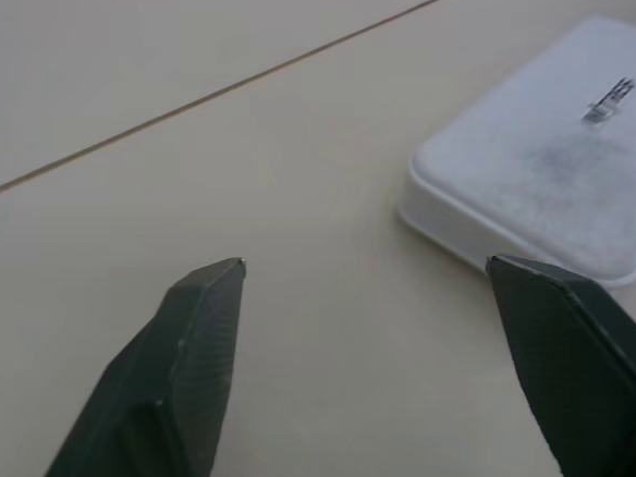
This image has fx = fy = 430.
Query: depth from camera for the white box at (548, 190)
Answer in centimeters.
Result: 14.6 centimeters, roughly.
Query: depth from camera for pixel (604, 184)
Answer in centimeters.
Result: 14.7 centimeters, roughly.
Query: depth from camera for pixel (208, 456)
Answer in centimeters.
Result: 6.8 centimeters, roughly.
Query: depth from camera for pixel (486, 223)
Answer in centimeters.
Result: 14.4 centimeters, roughly.
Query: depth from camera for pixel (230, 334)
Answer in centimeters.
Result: 8.4 centimeters, roughly.
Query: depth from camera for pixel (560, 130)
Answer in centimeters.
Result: 16.4 centimeters, roughly.
